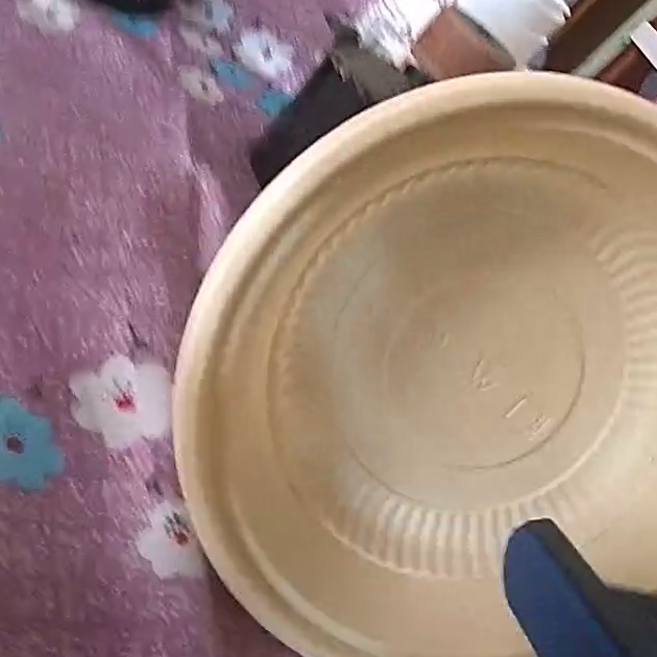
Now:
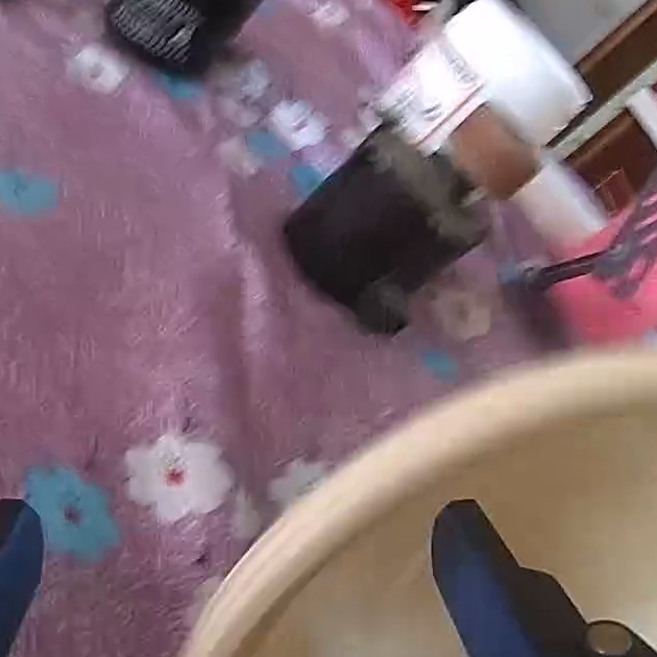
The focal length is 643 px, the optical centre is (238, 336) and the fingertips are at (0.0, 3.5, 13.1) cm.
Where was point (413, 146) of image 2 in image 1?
[383, 59]
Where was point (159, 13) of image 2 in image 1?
out of view
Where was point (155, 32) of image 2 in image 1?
out of view
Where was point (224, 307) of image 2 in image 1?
[177, 227]
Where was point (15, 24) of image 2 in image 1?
out of view
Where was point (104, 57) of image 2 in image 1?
[59, 1]
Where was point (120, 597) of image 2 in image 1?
[67, 527]
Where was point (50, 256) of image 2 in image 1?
out of view
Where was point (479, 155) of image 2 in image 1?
[441, 57]
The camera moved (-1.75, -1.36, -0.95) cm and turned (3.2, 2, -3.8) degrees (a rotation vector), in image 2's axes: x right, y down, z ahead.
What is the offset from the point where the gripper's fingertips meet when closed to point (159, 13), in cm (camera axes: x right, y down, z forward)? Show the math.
Match in image 1: out of view, so can't triangulate
Estimated depth ≈ 24.0 cm
Right of the camera ≈ -3.3 cm
Down from the camera ≈ -13.4 cm
From the fingertips = (right, down, depth) − fingertips = (-3.3, -13.4, 24.0) − (0.0, 3.5, 13.1) = (-3.3, -16.9, 10.9) cm
Between the fingers? no
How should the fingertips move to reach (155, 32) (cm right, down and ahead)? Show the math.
Match in image 1: out of view, so can't triangulate
Estimated depth ≈ 24.6 cm
Right of the camera ≈ -3.5 cm
Down from the camera ≈ -12.7 cm
From the fingertips = (right, down, depth) − fingertips = (-3.5, -12.7, 24.6) − (0.0, 3.5, 13.1) = (-3.5, -16.2, 11.5) cm
Between the fingers? no
